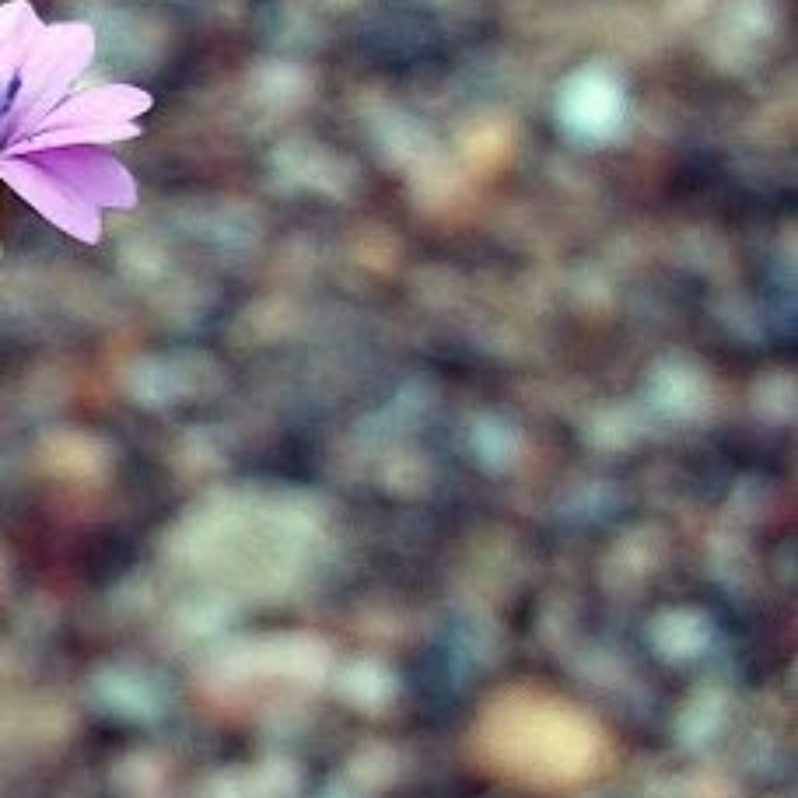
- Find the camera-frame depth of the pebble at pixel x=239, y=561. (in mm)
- Roughly 261 millimetres from the viewpoint.
